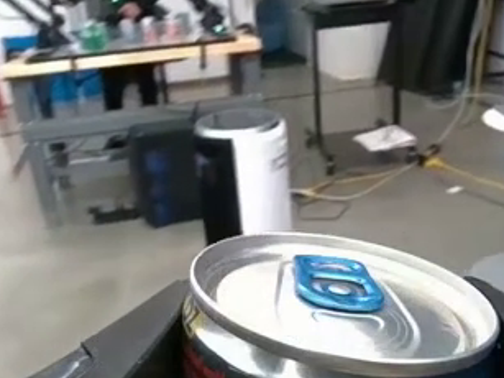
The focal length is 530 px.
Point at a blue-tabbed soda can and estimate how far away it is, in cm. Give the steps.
Pixel: (342, 336)
Endpoints: (184, 369), (490, 369)
Apparent span = 490 - 184 = 306 px
Actual span ≈ 4.8 cm
Distance = focal length × actual span / apparent span = 530 × 4.8 / 306 = 8.3 cm
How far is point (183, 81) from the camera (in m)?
3.540
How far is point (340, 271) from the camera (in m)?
0.098
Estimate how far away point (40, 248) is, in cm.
273.4
